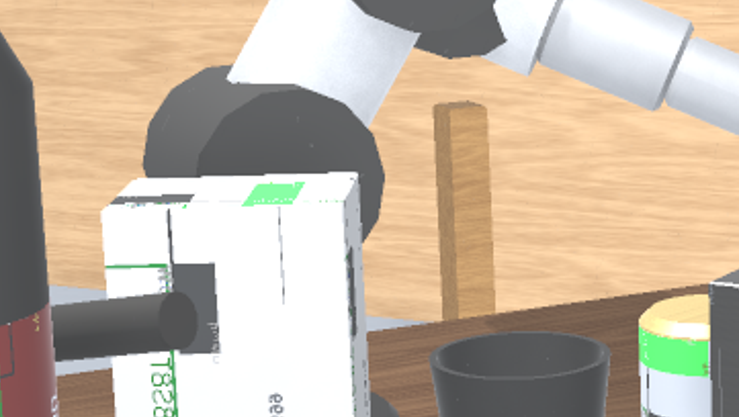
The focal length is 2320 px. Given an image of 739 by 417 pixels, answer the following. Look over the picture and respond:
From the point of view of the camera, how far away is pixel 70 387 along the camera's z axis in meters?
1.284

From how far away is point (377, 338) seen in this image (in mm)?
1354

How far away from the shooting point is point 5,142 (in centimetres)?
78.1

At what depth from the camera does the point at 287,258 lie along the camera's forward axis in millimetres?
938

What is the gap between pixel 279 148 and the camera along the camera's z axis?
1.016 m

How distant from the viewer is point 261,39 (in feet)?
3.431

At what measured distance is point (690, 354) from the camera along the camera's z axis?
82.5cm

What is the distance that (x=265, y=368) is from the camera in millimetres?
949

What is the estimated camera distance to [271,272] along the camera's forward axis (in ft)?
3.084
